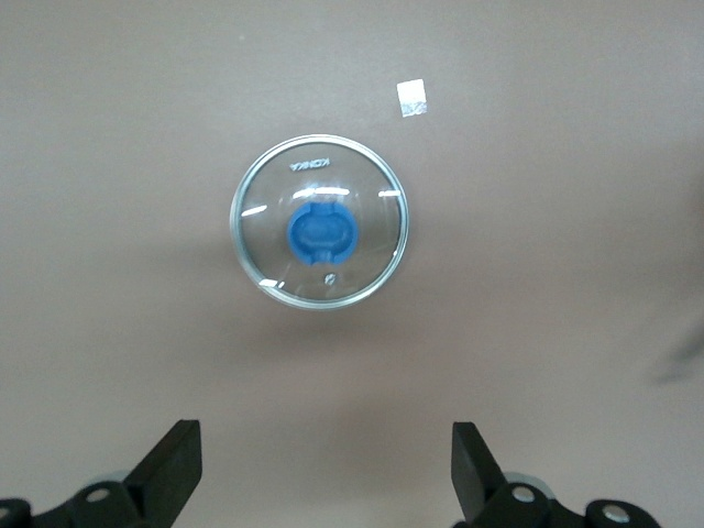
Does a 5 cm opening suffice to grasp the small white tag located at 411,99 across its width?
Yes.
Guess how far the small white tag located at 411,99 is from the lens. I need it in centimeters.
39.8 cm.
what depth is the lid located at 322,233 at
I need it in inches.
15.7 in.
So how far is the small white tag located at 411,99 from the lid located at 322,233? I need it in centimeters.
15.1 cm.
